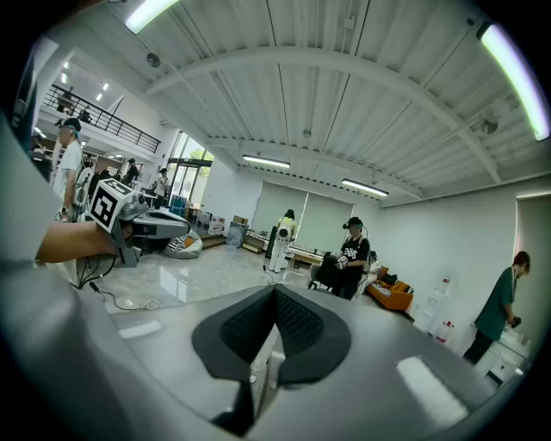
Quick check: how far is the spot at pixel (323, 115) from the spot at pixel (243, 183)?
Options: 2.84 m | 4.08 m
4.08 m
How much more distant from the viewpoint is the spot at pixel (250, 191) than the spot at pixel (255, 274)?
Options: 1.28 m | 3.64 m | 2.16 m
2.16 m
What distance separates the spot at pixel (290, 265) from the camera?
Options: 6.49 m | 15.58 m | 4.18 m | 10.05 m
4.18 m
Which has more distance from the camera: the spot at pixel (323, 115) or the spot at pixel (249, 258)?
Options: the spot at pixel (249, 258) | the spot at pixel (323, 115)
the spot at pixel (249, 258)
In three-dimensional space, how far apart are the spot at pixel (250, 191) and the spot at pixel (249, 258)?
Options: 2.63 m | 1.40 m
2.63 m
